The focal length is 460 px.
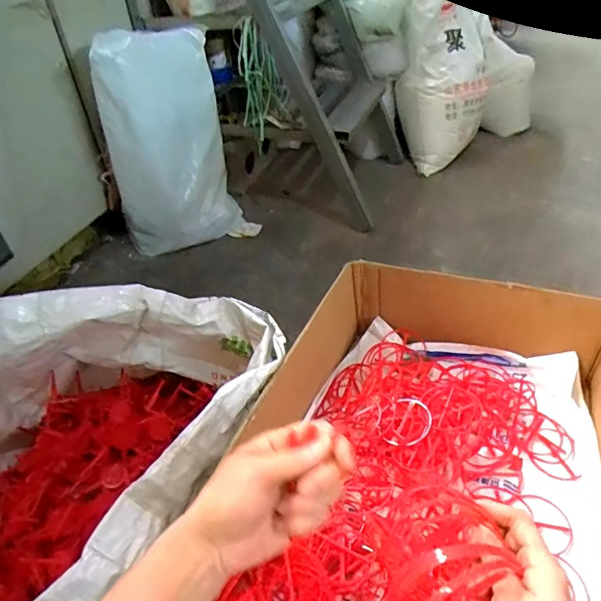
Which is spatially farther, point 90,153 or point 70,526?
point 90,153

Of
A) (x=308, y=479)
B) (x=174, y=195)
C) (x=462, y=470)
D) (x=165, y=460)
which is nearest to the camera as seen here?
(x=308, y=479)

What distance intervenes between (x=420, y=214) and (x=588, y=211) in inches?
20.65

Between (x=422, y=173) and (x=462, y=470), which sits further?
(x=422, y=173)

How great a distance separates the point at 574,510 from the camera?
2.175 ft

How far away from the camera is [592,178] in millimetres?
1589

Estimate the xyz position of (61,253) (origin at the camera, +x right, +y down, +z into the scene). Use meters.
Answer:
(-0.666, -0.131, 1.273)

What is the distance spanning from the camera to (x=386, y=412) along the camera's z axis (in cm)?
75.9

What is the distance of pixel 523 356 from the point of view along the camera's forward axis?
0.842 meters

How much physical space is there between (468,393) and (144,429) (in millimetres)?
553

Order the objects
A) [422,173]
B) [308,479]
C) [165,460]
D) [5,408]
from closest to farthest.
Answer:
1. [308,479]
2. [165,460]
3. [5,408]
4. [422,173]

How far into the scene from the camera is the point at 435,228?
142.8 cm

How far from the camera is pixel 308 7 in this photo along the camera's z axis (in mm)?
1576

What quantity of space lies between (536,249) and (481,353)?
666mm

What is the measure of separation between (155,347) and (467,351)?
58.6cm

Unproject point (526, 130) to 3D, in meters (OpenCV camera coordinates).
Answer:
(0.951, -0.714, 1.922)

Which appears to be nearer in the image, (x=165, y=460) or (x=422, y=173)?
(x=165, y=460)

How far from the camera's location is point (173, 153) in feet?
4.153

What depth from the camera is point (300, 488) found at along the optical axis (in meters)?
0.315

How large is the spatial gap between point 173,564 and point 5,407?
2.119 ft

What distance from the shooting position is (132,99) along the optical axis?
3.695 feet

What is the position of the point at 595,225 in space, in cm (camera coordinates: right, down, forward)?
(90.0, -22.8, 139.3)

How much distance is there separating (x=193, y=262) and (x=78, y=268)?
33.6 cm
